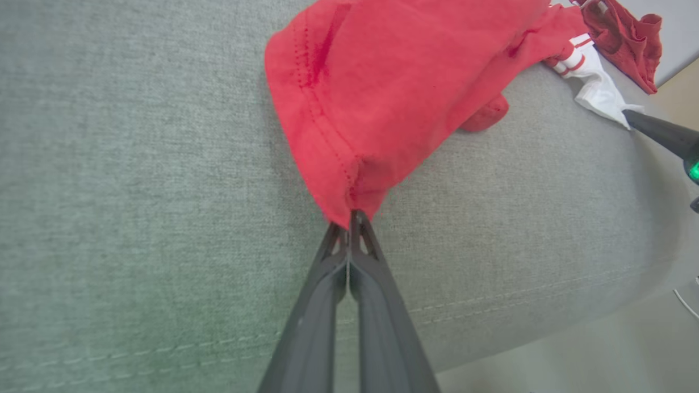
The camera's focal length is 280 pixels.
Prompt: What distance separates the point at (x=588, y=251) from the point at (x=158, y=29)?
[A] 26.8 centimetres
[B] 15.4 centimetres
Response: [A]

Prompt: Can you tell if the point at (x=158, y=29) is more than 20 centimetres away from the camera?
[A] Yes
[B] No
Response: [B]

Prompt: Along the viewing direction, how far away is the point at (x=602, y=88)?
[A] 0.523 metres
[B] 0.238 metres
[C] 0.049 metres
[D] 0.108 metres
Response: [B]

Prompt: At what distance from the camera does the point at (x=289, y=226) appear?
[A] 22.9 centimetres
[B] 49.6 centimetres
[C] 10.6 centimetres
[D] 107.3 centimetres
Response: [C]

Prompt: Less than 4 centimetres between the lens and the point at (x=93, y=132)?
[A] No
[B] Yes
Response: [A]

